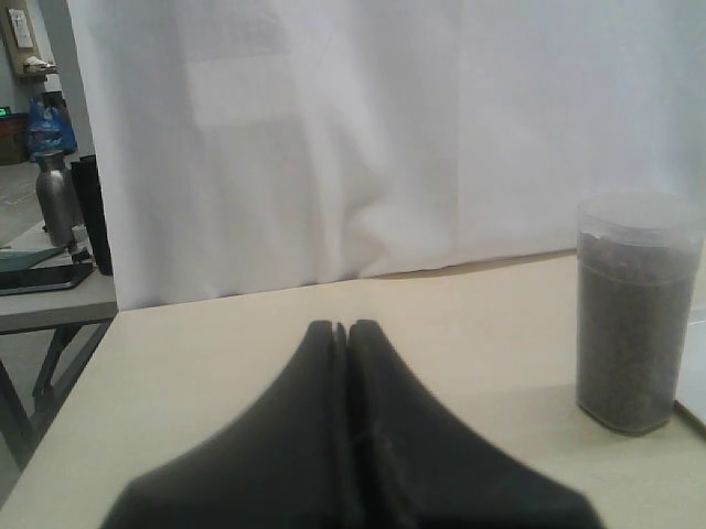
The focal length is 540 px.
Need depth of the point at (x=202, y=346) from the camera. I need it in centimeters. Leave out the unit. 62.7
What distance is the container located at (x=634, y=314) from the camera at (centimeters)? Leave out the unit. 39.6
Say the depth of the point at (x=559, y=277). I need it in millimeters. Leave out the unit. 695
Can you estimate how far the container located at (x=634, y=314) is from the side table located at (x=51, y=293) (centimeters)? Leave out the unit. 83.6
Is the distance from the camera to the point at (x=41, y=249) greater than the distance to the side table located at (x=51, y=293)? yep
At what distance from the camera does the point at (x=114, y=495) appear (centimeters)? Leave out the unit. 43.1
